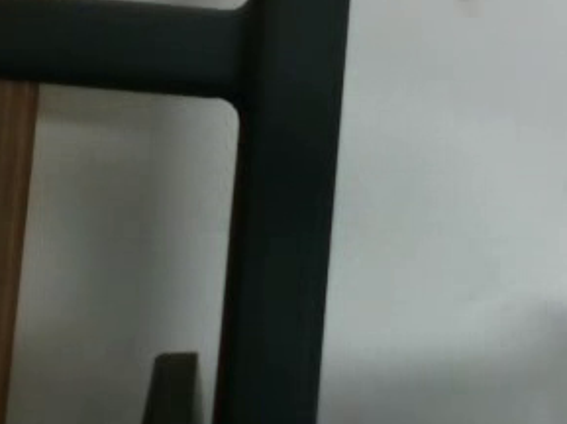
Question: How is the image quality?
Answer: The image is dim and rather soft, with little fine detail.

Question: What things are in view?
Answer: Dark joined bars, a brown strip, a small dark upright piece, a pale surface

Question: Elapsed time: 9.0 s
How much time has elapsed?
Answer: 9.0 s

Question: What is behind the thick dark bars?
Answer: A pale, whitish surface

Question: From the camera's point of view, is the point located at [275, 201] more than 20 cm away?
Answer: nope

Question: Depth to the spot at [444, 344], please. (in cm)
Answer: 22.9 cm.

